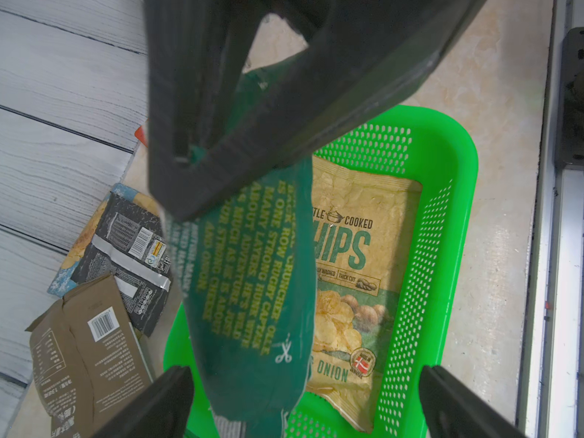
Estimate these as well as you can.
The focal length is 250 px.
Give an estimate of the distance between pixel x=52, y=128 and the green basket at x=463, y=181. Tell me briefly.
Just about 614 millimeters.
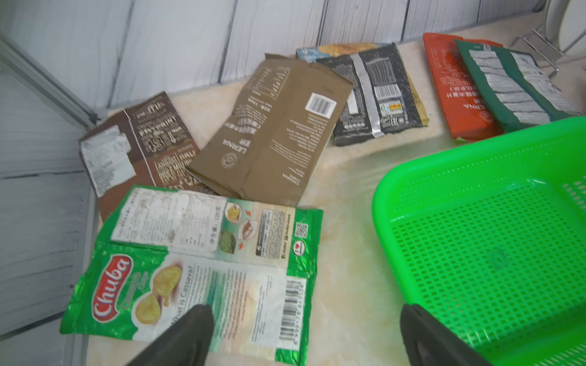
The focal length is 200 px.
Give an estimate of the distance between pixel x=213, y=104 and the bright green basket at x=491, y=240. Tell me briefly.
Just about 503 millimeters.
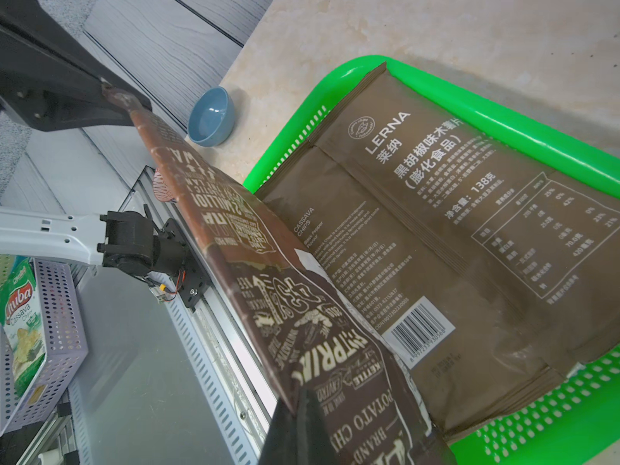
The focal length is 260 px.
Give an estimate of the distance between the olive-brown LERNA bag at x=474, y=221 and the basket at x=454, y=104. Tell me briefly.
Just about 111 millimeters.
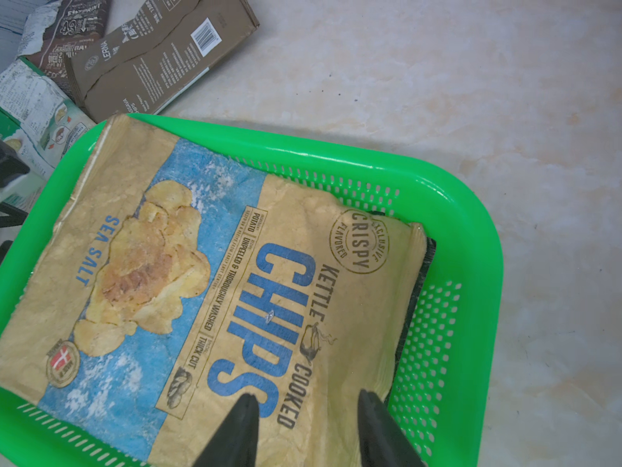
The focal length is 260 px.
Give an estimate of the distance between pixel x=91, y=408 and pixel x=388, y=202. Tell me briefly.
Just about 252 millimeters.
